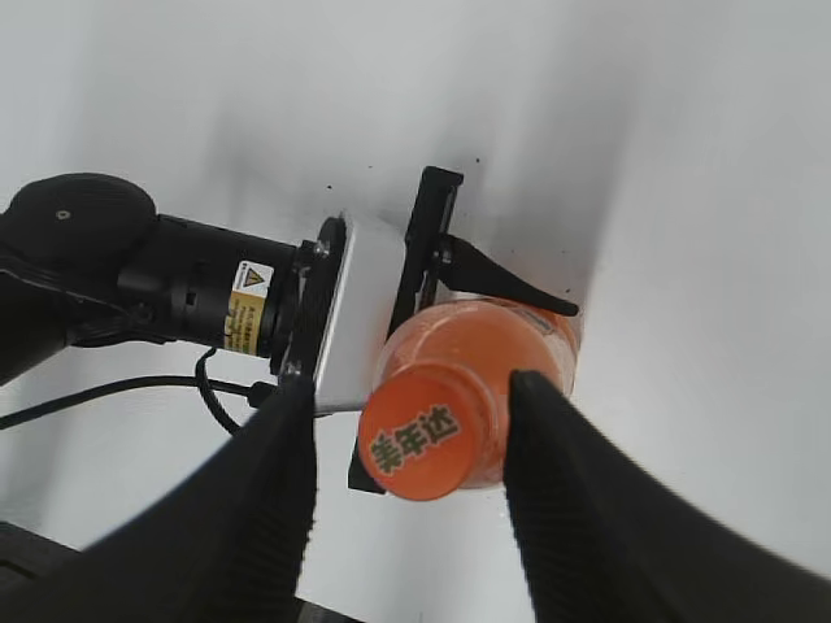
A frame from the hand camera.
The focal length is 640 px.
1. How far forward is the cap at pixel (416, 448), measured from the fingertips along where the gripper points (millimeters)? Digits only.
14
